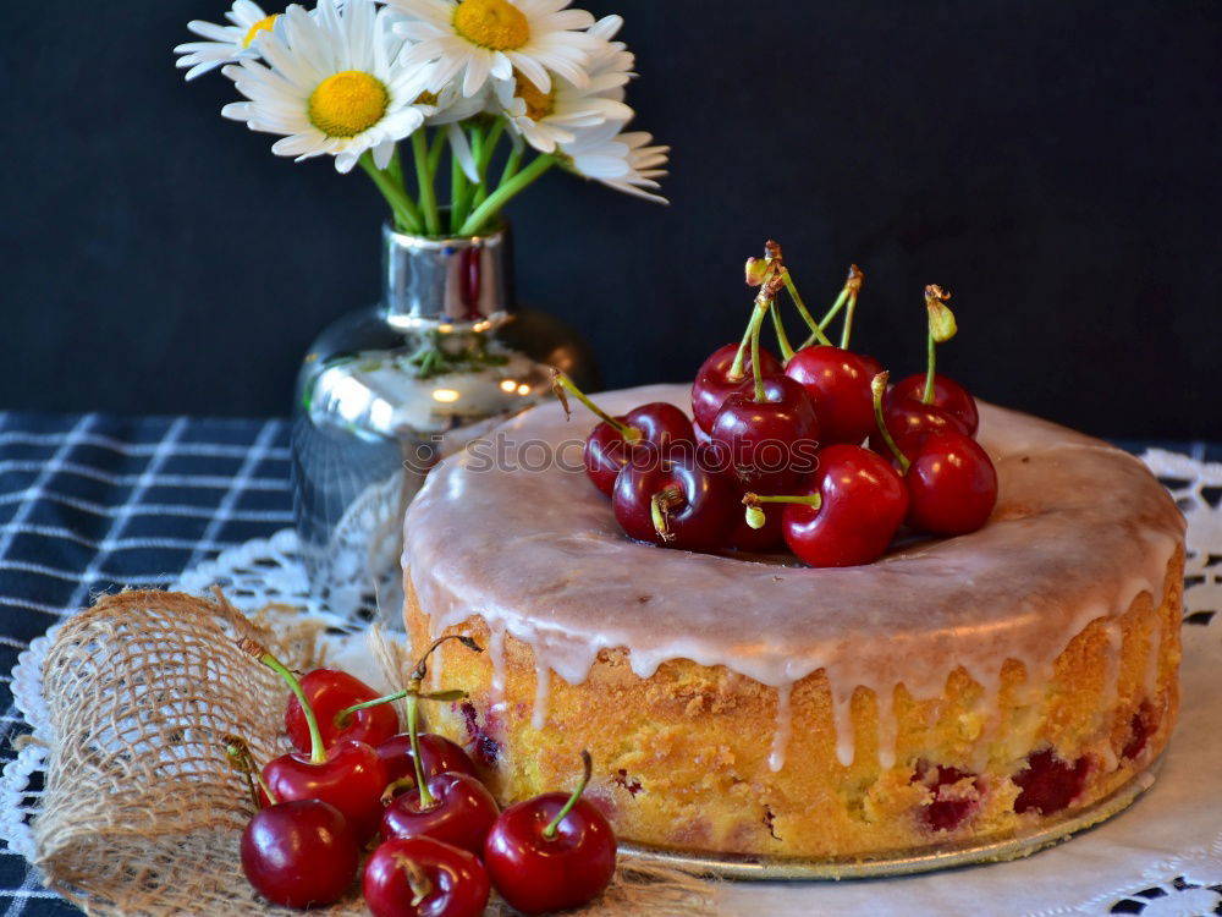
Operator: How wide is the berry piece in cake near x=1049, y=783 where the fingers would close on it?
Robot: Close to 0.7 inches.
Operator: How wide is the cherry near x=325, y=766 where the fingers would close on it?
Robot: Close to 0.9 inches.
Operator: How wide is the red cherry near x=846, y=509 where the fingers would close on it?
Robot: Close to 1.1 inches.
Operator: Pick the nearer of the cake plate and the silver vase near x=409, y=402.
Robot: That would be the cake plate.
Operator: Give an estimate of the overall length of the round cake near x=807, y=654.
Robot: Maybe 6.4 inches.
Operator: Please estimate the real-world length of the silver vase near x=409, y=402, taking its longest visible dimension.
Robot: I'd say 4.3 inches.
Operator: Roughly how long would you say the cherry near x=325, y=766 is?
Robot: close to 1.9 inches
